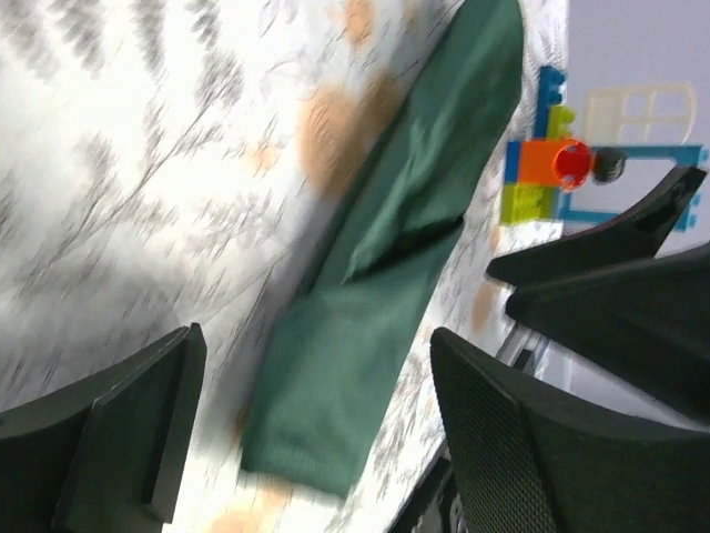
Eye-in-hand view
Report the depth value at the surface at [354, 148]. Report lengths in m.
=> Around 0.211 m
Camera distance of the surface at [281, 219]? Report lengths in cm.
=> Around 17.9 cm
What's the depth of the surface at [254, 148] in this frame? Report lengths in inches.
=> Around 6.5 in
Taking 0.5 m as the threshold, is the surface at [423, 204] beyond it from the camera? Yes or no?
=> No
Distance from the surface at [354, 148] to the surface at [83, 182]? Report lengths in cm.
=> Around 12.0 cm
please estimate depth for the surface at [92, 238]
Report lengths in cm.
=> Around 12.1 cm
